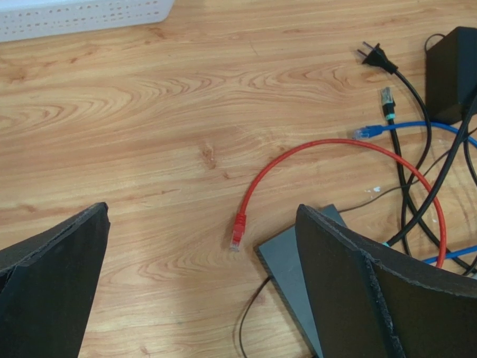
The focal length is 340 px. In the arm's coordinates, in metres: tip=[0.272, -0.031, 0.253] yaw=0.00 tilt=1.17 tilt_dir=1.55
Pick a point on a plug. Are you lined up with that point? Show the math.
Plug: at (375, 60)
Spot straight below the gripper: (188, 252)
Gap right in the picture ~ 0.242 m
Gap up in the picture ~ 0.253 m
Picture right, in the arm's axes = (cos(yaw), sin(yaw)) = (cos(0.00), sin(0.00)) = (1.000, 0.000)
Picture up, in the arm's axes = (-sin(yaw), cos(yaw)) = (0.000, 1.000)
Move = gap right * picture right + gap up * picture up = 0.242 * (1.000, 0.000) + 0.253 * (0.000, 1.000) = (0.242, 0.253) m
Target = tip + move = (0.272, -0.031) + (0.242, 0.253) = (0.514, 0.222) m
Distance to move = sqrt(0.242**2 + 0.253**2) = 0.350 m
Lined up (within 0.02 m)? 0.350 >= 0.02, so no
